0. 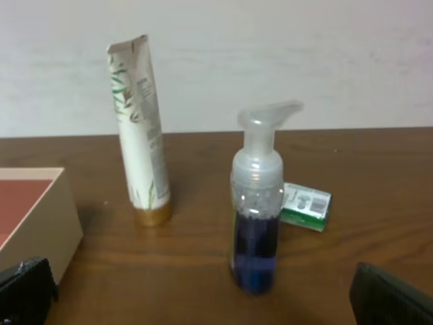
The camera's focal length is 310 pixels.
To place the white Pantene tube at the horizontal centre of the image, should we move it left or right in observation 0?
Right
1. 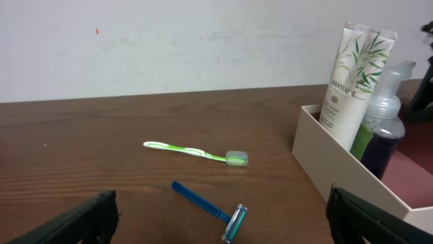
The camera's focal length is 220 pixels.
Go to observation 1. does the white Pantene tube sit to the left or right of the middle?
Right
